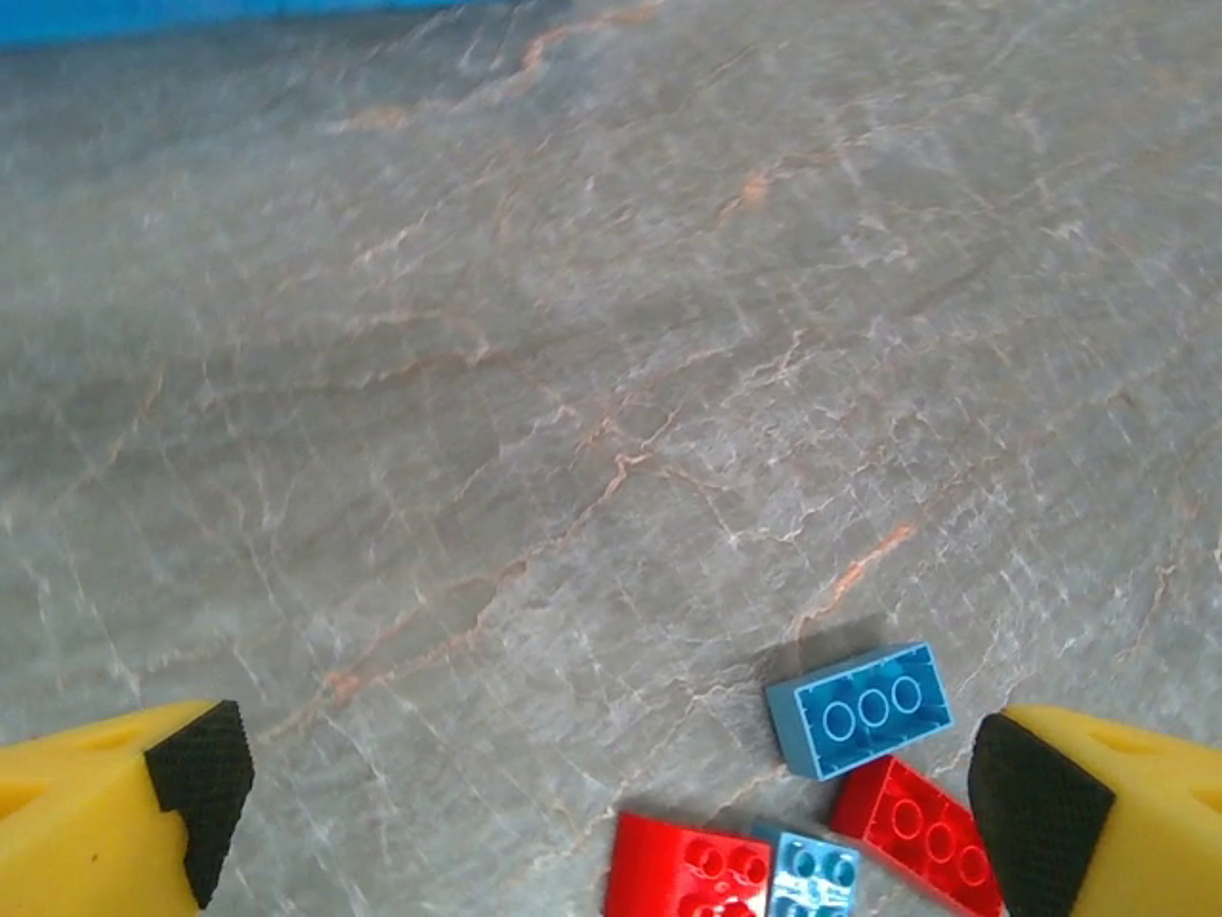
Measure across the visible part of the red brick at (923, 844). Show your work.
True size ≈ 3.2 cm
Opposite edges: (905, 873), (952, 799)
Size in pixels = √((952 − 905)² + (873 − 799)²) = 88 px
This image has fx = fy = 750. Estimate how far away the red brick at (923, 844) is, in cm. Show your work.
Distance = focal length × true size / size in pixels = 750 × 3.2 / 88 = 27.3 cm
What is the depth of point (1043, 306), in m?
0.394
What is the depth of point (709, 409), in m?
0.305
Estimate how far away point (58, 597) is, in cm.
21.3
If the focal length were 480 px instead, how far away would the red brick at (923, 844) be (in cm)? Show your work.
Distance = focal length × true size / size in pixels = 480 × 3.2 / 88 = 17.5 cm
